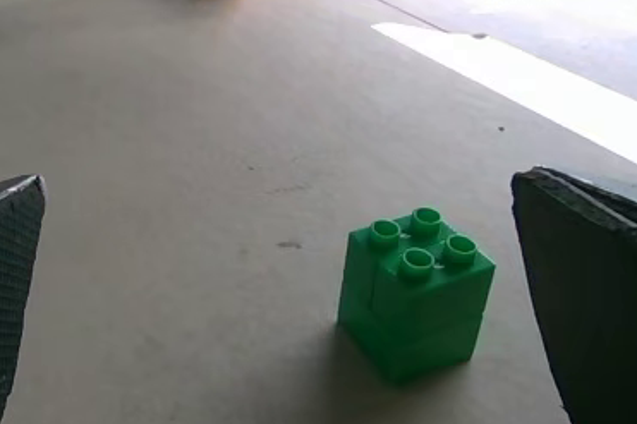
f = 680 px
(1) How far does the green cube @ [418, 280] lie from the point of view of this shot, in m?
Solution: Approximately 0.188 m.
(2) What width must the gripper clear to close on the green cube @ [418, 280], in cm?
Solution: Close to 4.3 cm.
